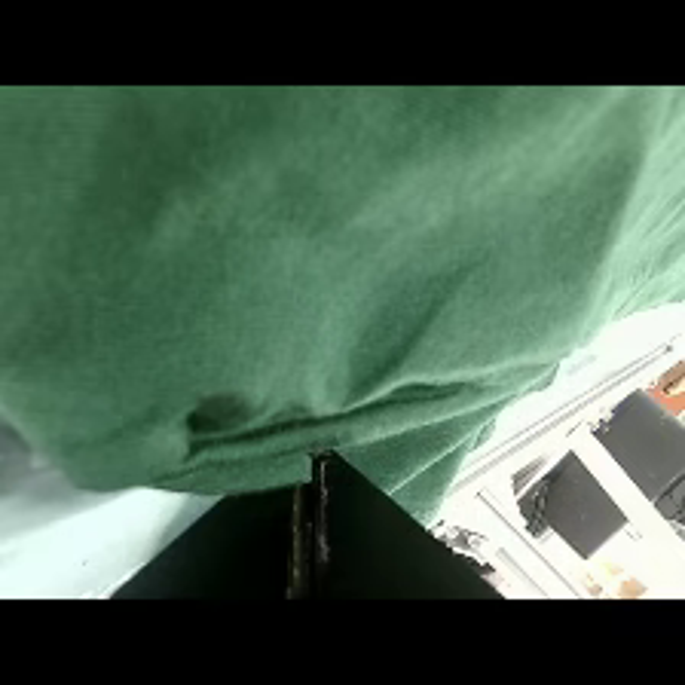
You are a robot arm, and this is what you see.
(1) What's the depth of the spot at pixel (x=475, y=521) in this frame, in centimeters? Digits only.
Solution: 41.4
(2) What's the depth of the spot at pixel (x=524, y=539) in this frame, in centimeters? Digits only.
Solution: 41.2
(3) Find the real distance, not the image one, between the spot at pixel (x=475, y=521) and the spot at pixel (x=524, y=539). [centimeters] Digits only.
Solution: 2.9
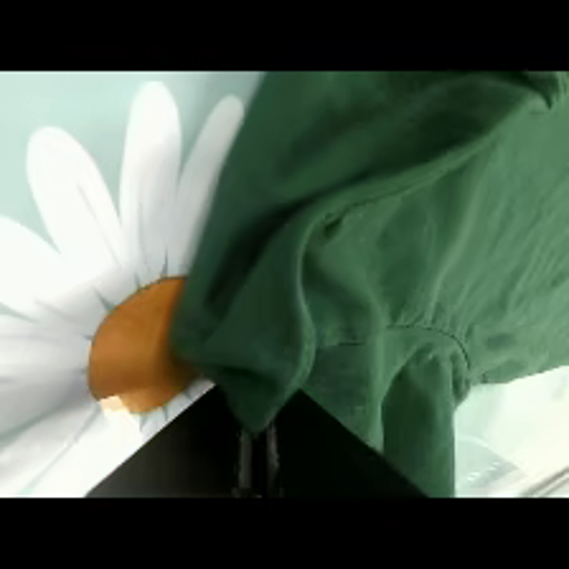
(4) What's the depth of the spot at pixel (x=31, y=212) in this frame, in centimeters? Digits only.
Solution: 11.0
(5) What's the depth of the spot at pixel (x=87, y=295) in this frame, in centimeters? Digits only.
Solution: 12.5
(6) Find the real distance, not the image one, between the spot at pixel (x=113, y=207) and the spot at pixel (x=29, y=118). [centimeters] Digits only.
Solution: 2.3
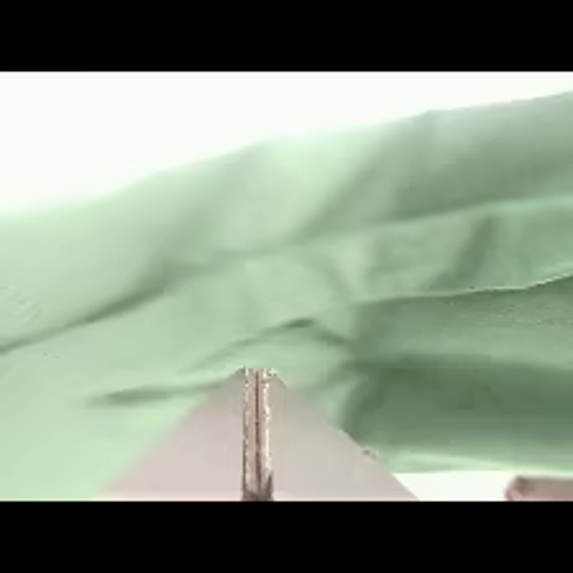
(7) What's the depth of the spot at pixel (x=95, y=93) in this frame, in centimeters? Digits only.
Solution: 24.0
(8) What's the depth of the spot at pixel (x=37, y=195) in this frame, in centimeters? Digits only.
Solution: 23.3
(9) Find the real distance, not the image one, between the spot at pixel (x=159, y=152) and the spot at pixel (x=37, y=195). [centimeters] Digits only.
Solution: 5.5
